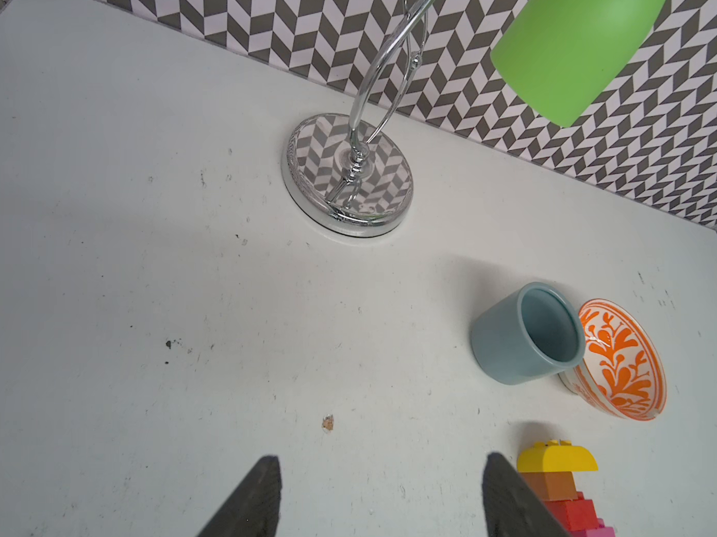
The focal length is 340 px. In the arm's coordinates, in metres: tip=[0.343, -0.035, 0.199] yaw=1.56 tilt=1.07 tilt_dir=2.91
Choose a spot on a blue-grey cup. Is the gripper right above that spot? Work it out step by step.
Blue-grey cup: at (528, 339)
Where the gripper would land: (269, 483)
Offset right in the picture ≈ 0.187 m
Offset up in the picture ≈ 0.097 m
Picture right, in the arm's axes = (cos(yaw), sin(yaw)) = (cos(1.56), sin(1.56)) = (0.011, 1.000)
Picture up, in the arm's axes = (-sin(yaw), cos(yaw)) = (-1.000, 0.011)
Move = offset right · picture right + offset up · picture up = 0.187 · (0.011, 1.000) + 0.097 · (-1.000, 0.011) = (-0.095, 0.188) m
New position = tip + move = (0.343, -0.035) + (-0.095, 0.188) = (0.248, 0.153) m
Distance to move = √((-0.095)² + 0.188²) = 0.211 m
Lined up (within 0.02 m)? 0.211 ≥ 0.02, so no
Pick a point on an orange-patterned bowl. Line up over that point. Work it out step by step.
Orange-patterned bowl: at (618, 377)
Where the gripper would land: (269, 483)
Offset right in the picture ≈ 0.358 m
Offset up in the picture ≈ 0.096 m
Picture right, in the arm's axes = (cos(yaw), sin(yaw)) = (cos(1.56), sin(1.56)) = (0.011, 1.000)
Picture up, in the arm's axes = (-sin(yaw), cos(yaw)) = (-1.000, 0.011)
Move = offset right · picture right + offset up · picture up = 0.358 · (0.011, 1.000) + 0.096 · (-1.000, 0.011) = (-0.092, 0.359) m
New position = tip + move = (0.343, -0.035) + (-0.092, 0.359) = (0.251, 0.324) m
Distance to move = √((-0.092)² + 0.359²) = 0.371 m
Already lined up (within 0.02 m)? 0.371 ≥ 0.02, so no
